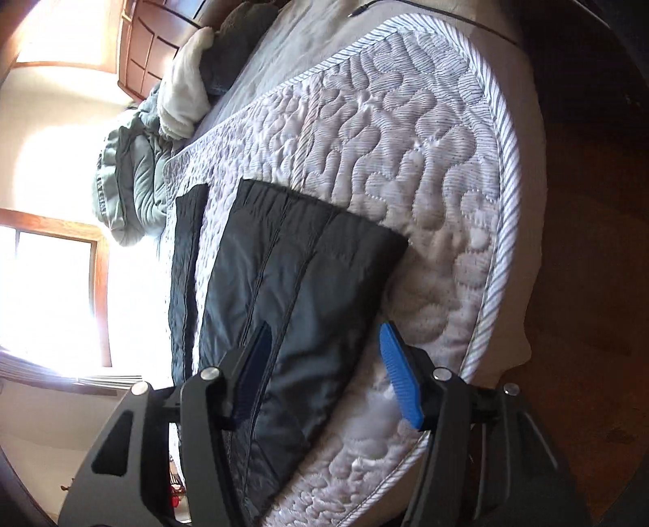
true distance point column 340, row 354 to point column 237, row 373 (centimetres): 8.9
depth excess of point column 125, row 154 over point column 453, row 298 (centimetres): 55.5
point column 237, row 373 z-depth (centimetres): 8.0
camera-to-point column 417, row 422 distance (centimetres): 6.2
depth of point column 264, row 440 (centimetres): 19.4
